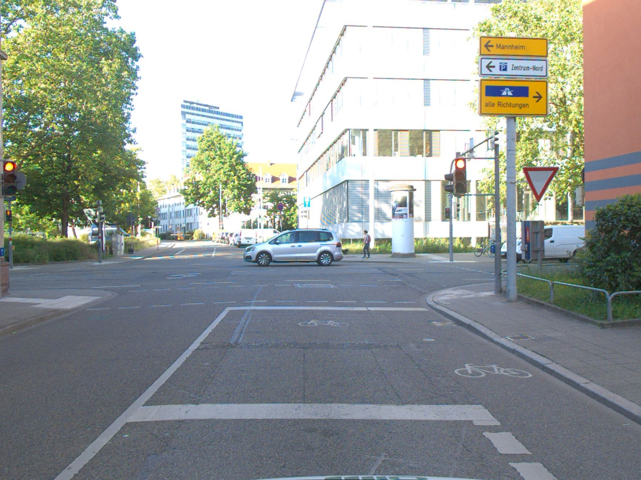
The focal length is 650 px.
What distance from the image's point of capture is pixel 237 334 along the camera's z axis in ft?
33.4

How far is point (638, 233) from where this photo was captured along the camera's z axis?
10870 mm

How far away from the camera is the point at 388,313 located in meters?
13.0

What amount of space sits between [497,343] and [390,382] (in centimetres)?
337

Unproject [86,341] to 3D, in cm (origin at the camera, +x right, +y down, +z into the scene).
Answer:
(-369, 152, 1032)

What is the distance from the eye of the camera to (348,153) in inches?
1953

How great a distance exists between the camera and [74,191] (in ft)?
154

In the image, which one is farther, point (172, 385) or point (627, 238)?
point (627, 238)

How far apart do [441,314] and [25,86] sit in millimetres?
31506

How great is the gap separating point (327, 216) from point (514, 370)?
54705 millimetres

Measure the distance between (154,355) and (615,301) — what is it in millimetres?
7438

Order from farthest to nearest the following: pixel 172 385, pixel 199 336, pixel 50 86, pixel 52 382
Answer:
pixel 50 86 > pixel 199 336 > pixel 52 382 > pixel 172 385

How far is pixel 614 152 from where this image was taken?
18.0 m

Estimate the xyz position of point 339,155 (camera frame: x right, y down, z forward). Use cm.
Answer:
(161, -679, 5424)

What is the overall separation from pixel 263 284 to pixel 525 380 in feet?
41.8

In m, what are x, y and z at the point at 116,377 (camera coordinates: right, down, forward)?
(-2.31, 1.48, 7.40)

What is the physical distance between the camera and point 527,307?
12.7 metres

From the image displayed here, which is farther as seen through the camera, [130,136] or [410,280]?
[130,136]

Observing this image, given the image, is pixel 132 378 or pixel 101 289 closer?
pixel 132 378

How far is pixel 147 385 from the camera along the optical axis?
22.4 ft

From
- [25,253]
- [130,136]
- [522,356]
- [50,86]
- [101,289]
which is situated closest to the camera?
[522,356]

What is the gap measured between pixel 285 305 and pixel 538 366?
7115 mm

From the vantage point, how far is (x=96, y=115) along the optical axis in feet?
115
